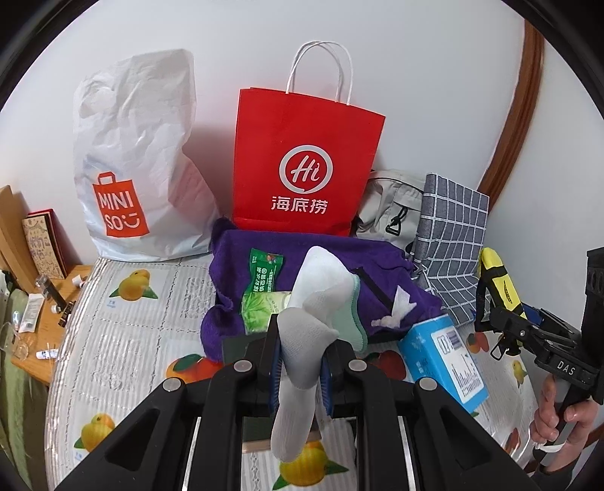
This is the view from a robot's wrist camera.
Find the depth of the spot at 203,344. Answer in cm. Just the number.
24.8
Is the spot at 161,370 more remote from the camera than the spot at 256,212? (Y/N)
N.
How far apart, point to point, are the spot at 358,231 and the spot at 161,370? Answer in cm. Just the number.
45.0
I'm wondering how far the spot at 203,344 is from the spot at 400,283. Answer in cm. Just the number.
34.6
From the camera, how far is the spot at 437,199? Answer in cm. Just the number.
36.5
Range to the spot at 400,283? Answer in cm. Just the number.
40.4
